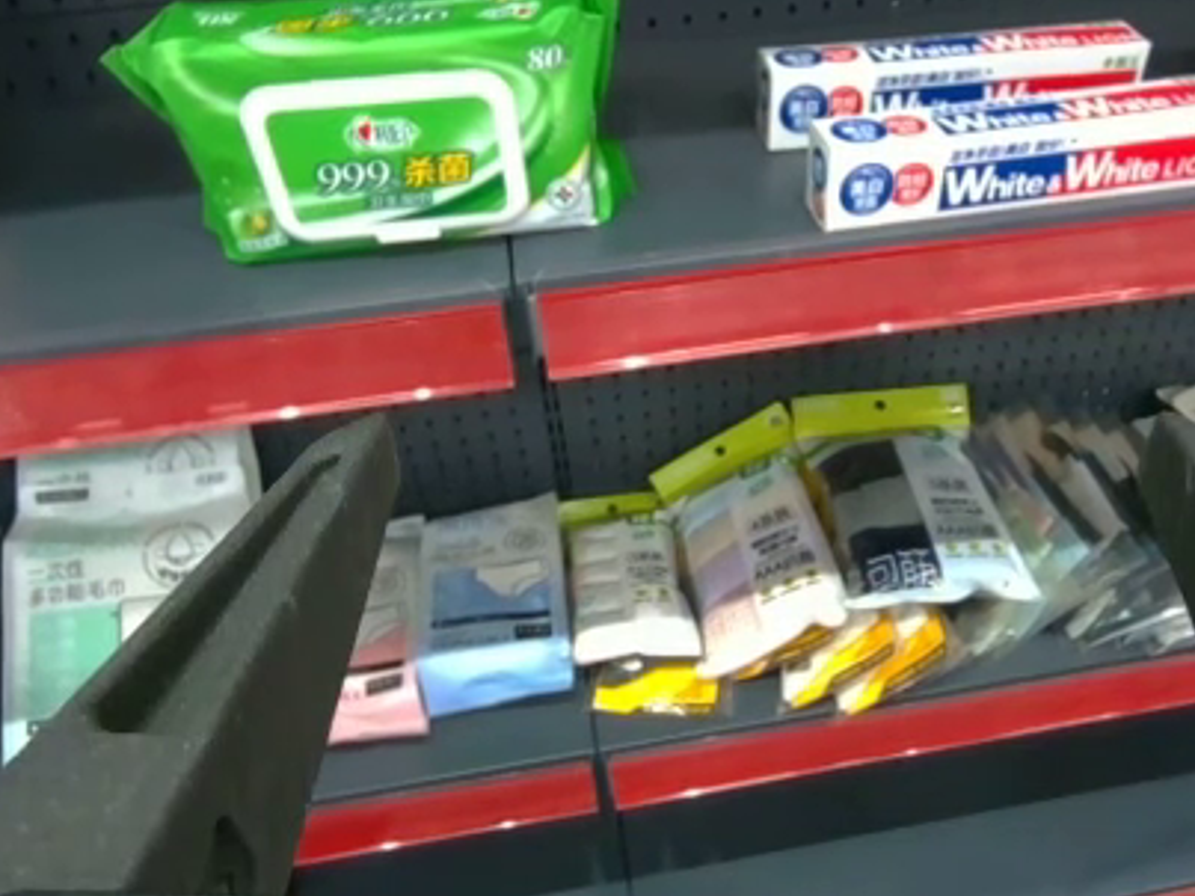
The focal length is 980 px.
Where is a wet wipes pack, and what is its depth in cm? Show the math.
Pixel: (384, 114)
Edge pixels: (176, 135), (599, 100)
Size in the image = √((599 − 176)² + (135 − 100)²) = 424 px
Actual size ≈ 18.2 cm
Distance from the camera = focal length × actual size / size in the image = 980 × 18.2 / 424 = 42.1 cm
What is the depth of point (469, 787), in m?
0.72
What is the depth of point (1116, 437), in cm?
87.2
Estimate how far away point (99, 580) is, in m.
0.72
